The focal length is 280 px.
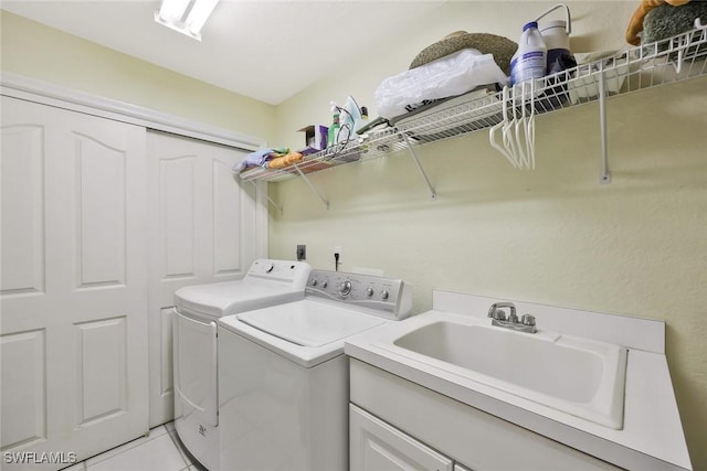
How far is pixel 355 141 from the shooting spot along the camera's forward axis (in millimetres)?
1426

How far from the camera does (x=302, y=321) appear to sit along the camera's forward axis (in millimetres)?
1317

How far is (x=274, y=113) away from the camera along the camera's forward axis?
2.62 metres

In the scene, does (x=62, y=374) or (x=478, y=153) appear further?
(x=62, y=374)

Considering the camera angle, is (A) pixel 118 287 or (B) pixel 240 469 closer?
(B) pixel 240 469

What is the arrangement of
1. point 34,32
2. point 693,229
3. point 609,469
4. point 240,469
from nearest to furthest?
1. point 609,469
2. point 693,229
3. point 240,469
4. point 34,32

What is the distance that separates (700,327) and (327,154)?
1.58 meters

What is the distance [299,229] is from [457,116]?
4.95ft

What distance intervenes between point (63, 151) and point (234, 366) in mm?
1612

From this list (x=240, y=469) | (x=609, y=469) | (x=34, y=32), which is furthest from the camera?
(x=34, y=32)

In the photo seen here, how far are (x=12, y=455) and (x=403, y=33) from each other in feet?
10.2

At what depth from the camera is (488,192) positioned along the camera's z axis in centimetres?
129

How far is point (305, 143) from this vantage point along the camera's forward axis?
7.16 ft

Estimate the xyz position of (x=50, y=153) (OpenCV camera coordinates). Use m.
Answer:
(-1.71, -0.46, 1.61)

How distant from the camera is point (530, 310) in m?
1.14

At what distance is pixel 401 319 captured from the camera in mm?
1331

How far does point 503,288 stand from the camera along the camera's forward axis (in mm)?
1232

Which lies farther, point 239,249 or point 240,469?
point 239,249

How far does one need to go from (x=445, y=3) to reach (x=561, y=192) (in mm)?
1107

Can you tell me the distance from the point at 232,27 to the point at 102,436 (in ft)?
8.41

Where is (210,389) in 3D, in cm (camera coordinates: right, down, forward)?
(-73, 79, 145)

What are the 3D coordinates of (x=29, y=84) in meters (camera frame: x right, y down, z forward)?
(-1.75, -0.82, 1.53)

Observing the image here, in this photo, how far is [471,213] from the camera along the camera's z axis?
133cm
